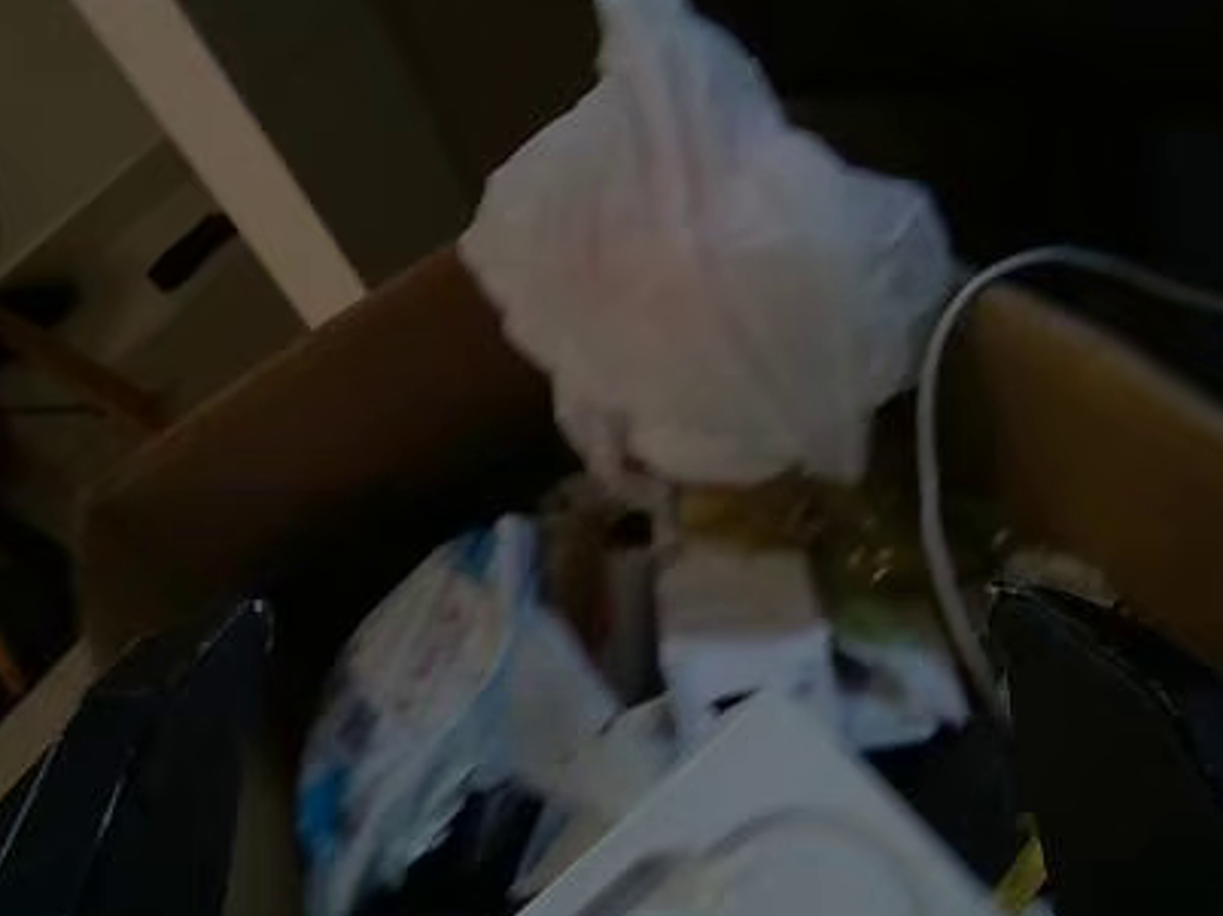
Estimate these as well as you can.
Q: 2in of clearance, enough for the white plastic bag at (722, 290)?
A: No
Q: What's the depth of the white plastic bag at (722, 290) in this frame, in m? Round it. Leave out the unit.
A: 0.31
